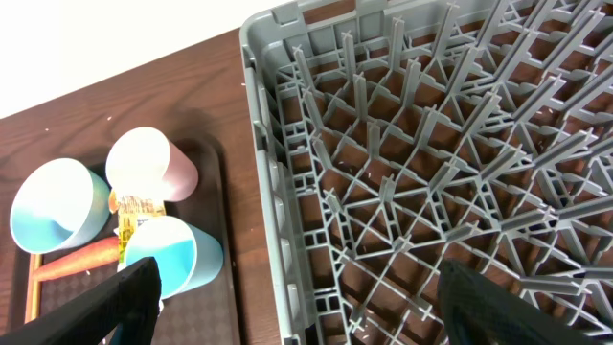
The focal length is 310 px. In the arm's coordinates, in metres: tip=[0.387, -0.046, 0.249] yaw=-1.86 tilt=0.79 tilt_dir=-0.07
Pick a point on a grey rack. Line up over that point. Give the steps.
Grey rack: pixel (414, 193)
Spot straight below the gripper: (355, 282)
Gap right in the image ~ 0.067 m
Gap up in the image ~ 0.089 m
Image right, in the arm's axes = (cos(yaw), sin(yaw)) = (cos(-1.86), sin(-1.86)) = (-0.285, -0.958)
Image up, in the arm's axes = (-sin(yaw), cos(yaw)) = (0.958, -0.285)
Move = gap right * image right + gap up * image up = 0.067 * (-0.285, -0.958) + 0.089 * (0.958, -0.285) = (0.066, -0.090) m
Goal = tip + move = (0.387, -0.046) + (0.066, -0.090) = (0.453, -0.136) m
Distance to move = sqrt(0.066**2 + (-0.090)**2) = 0.112 m
Lined up to begin with (within 0.02 m)? 0.112 >= 0.02, so no
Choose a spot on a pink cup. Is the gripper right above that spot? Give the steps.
Pink cup: pixel (147, 163)
Spot straight below the gripper: (355, 282)
Gap right in the image ~ -0.235 m
Gap up in the image ~ 0.133 m
Image right, in the arm's axes = (cos(yaw), sin(yaw)) = (cos(-1.86), sin(-1.86)) = (-0.285, -0.958)
Image up, in the arm's axes = (-sin(yaw), cos(yaw)) = (0.958, -0.285)
Move = gap right * image right + gap up * image up = -0.235 * (-0.285, -0.958) + 0.133 * (0.958, -0.285) = (0.194, 0.187) m
Goal = tip + move = (0.387, -0.046) + (0.194, 0.187) = (0.581, 0.141) m
Distance to move = sqrt(0.194**2 + 0.187**2) = 0.269 m
Lined up (within 0.02 m)? 0.269 >= 0.02, so no
